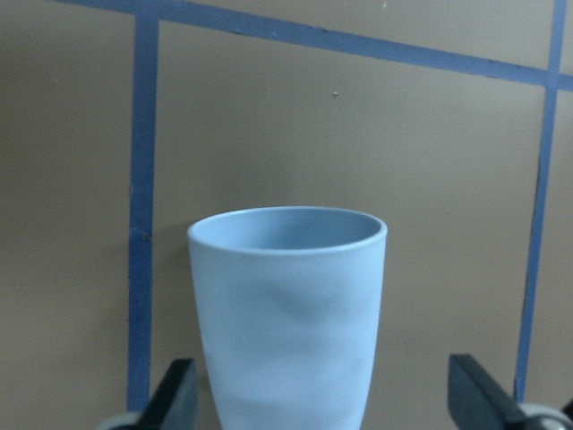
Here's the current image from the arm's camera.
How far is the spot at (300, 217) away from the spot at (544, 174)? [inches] They're about 6.8 inches apart.
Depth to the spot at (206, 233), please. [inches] The depth is 7.0 inches.
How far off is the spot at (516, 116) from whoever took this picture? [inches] Maybe 9.9 inches.
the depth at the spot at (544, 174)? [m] It's 0.264 metres away.
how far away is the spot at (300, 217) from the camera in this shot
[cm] 20.1 centimetres or so.
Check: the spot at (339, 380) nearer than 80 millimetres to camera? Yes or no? no
